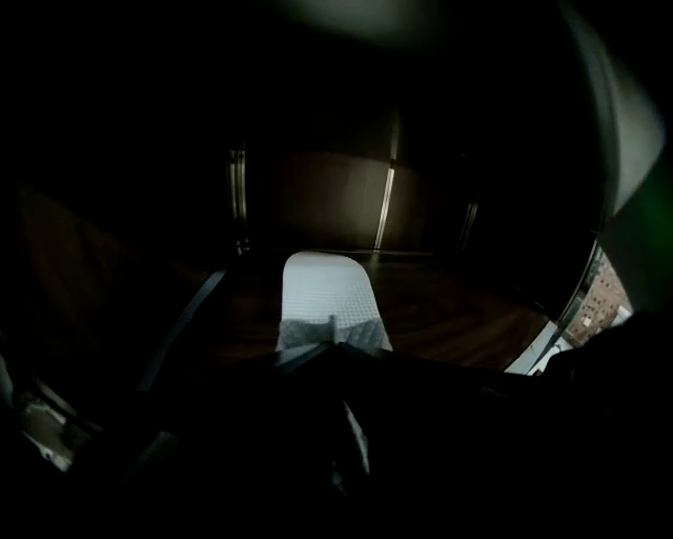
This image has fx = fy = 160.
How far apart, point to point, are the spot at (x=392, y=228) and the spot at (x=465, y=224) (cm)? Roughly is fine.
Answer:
Around 32 centimetres.
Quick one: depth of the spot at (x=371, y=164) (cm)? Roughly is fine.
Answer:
Around 33 centimetres.
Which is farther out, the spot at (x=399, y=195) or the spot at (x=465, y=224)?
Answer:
The spot at (x=465, y=224).
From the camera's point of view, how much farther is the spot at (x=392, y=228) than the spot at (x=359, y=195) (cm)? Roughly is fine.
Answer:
Around 6 centimetres.
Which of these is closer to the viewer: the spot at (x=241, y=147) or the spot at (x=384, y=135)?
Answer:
The spot at (x=241, y=147).
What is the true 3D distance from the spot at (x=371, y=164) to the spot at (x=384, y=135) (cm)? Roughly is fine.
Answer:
Around 8 centimetres.
